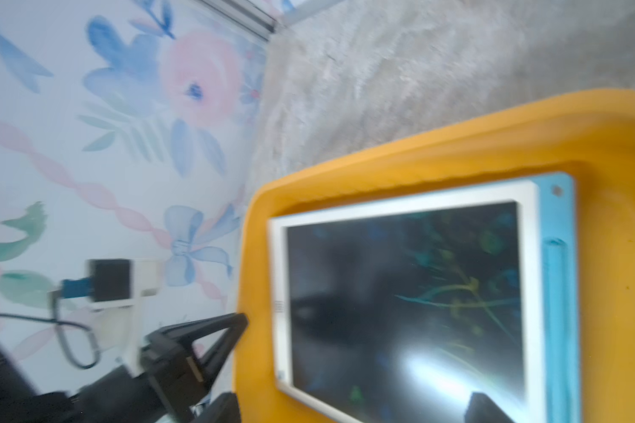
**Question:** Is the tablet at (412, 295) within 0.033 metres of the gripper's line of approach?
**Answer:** No.

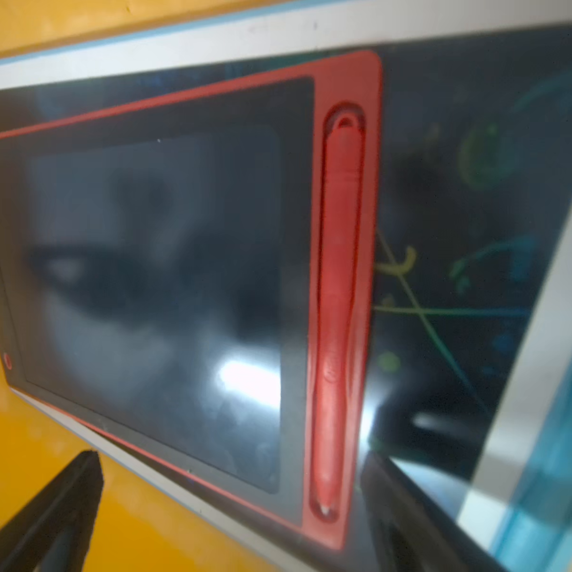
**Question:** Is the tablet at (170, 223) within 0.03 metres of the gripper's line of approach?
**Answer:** No.

